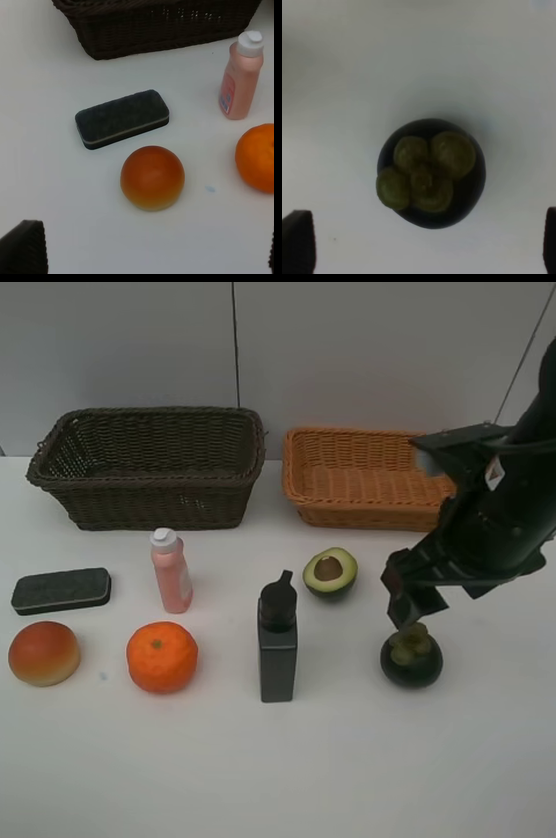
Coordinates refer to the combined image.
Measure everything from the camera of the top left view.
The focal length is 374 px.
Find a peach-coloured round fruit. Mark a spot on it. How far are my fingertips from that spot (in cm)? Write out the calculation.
Where the fingertips would meet: pixel (159, 230), depth ≈ 12.4 cm
Peach-coloured round fruit: pixel (152, 177), depth ≈ 33.8 cm
Ahead = object depth - fingertip depth = 33.8 - 12.4 = 21.4 cm
Right of the fingertips ≈ 0.0 cm
Down from the fingertips ≈ 0.4 cm
Straight-line distance = sqrt(ahead^2 + right^2 + down^2) = sqrt(21.4^2 + 0.0^2 + 0.4^2) = 21.4 cm
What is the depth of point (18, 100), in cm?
45.8
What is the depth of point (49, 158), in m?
0.405
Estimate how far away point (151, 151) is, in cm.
35.7
